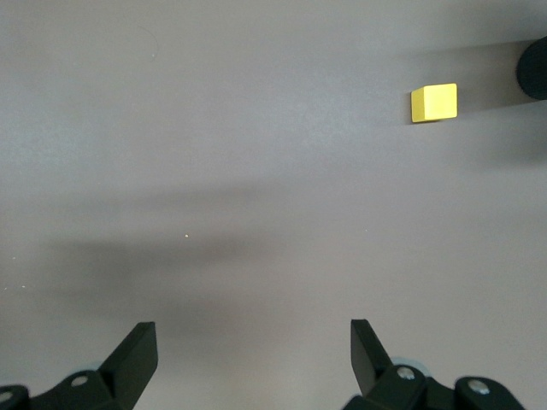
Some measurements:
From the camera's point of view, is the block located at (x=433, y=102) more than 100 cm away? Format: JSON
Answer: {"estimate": false}
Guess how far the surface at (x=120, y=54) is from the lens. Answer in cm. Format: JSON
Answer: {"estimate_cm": 53.0}
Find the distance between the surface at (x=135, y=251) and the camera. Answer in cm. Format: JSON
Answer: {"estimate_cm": 58.4}
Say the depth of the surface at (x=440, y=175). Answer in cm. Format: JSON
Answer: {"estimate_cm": 56.0}
